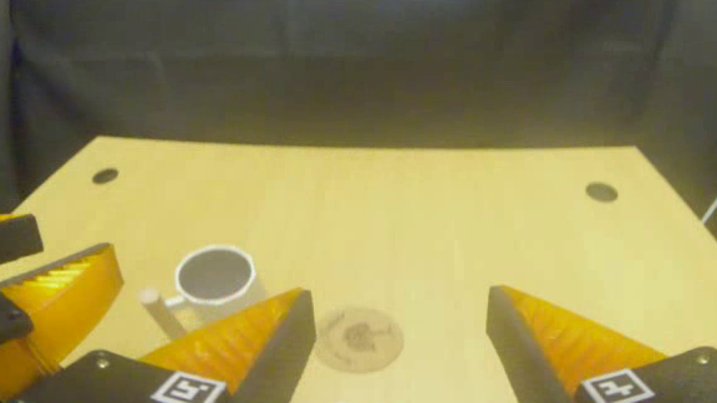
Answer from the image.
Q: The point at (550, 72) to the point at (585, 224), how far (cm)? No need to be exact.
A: Close to 30 cm.
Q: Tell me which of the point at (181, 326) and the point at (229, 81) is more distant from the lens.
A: The point at (229, 81) lies farther out.
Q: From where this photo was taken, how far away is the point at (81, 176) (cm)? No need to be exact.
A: About 63 cm from the camera.
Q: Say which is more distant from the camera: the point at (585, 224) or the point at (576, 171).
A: It would be the point at (576, 171).
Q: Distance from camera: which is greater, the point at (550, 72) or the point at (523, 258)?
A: Looks like the point at (550, 72).
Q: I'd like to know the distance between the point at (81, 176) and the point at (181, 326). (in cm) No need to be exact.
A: I'd say 49 cm.
